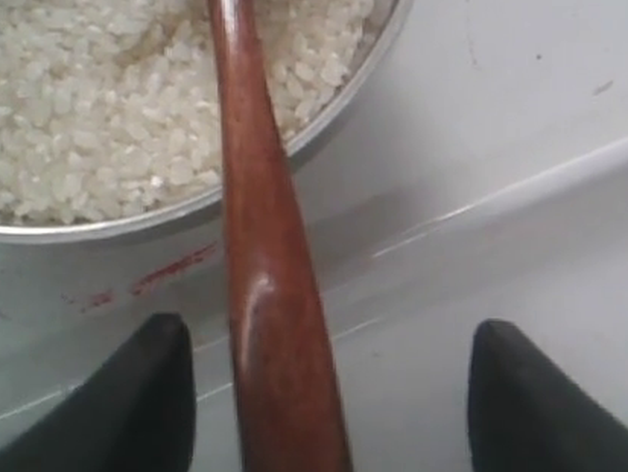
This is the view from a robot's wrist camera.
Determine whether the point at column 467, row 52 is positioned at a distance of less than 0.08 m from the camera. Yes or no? No
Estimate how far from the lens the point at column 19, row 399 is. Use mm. ~192 mm
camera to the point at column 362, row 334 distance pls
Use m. ~0.193 m
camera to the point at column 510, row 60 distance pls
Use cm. ~20.7 cm
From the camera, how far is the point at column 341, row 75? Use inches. ~5.9 in
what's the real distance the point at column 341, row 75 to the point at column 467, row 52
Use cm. ~7.2 cm
